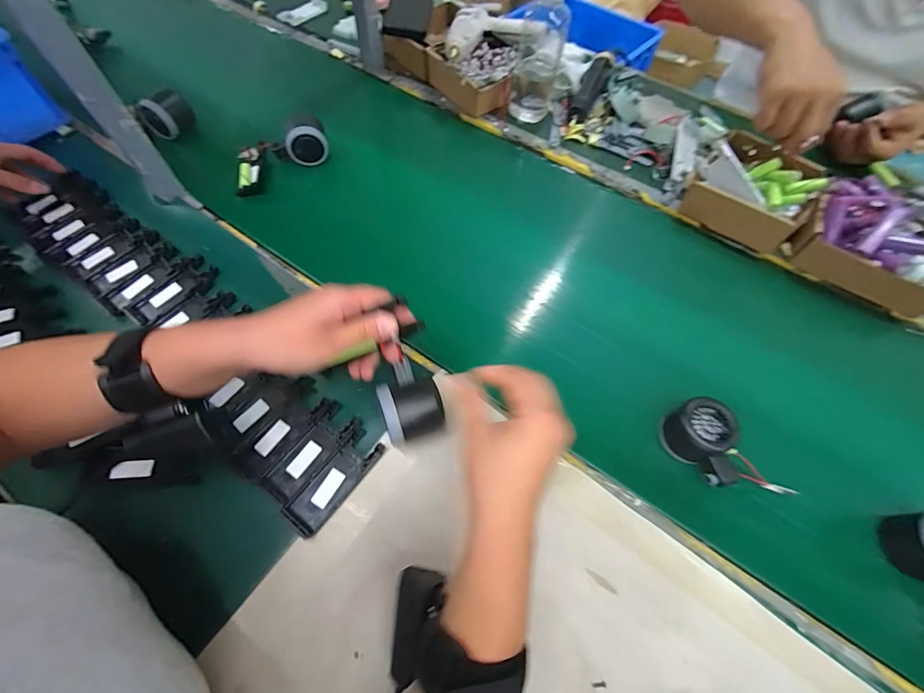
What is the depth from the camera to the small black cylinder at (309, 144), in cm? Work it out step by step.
Opposite edges: (306, 116), (306, 167)
True size across the line of sight ≈ 7.8 cm
Size in the image = 167 − 116 = 51 px
Focal length ≈ 390 px
Depth = focal length × true size ÷ size in the image = 390 × 7.8 ÷ 51 = 59.6 cm
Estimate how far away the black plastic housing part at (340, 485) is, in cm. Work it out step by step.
Opposite edges: (294, 527), (379, 443)
True size across the line of sight ≈ 11.4 cm
Size in the image = √((379 − 294)² + (527 − 443)²) = 120 px
Depth = focal length × true size ÷ size in the image = 390 × 11.4 ÷ 120 = 37.0 cm
